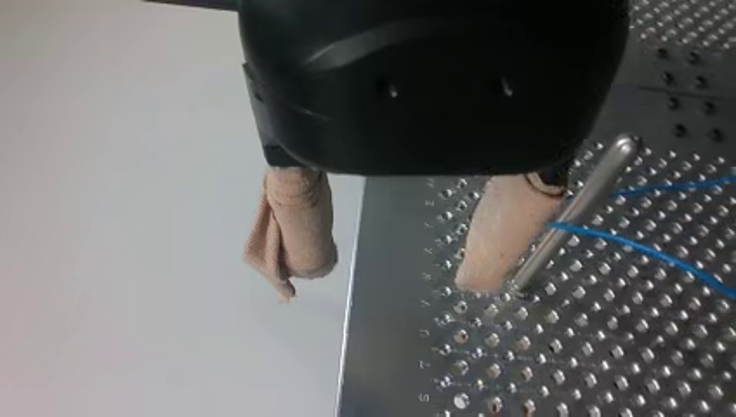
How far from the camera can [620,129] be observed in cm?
43.6

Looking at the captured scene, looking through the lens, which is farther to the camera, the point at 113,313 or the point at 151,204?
the point at 151,204

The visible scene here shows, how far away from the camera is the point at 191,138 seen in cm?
41.3

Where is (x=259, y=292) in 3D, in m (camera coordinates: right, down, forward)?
(-0.075, 0.045, 0.346)

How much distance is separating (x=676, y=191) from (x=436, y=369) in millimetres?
239

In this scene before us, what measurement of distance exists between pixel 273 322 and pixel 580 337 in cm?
19.9

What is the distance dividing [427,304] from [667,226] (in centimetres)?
19.3

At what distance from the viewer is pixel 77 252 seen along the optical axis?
352 mm

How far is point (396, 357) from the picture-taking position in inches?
12.98

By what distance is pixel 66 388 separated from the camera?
0.31m

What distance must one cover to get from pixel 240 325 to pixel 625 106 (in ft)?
1.18

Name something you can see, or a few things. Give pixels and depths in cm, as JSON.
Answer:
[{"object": "post", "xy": [573, 209], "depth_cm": 26.7}]

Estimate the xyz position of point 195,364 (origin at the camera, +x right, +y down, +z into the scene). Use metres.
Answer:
(-0.108, 0.084, 0.320)

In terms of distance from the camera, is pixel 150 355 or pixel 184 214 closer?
pixel 150 355

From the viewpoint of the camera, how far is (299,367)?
1.061 feet

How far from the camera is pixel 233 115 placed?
42.9 centimetres

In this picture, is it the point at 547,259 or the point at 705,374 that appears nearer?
the point at 547,259

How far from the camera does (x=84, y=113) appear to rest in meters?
0.42
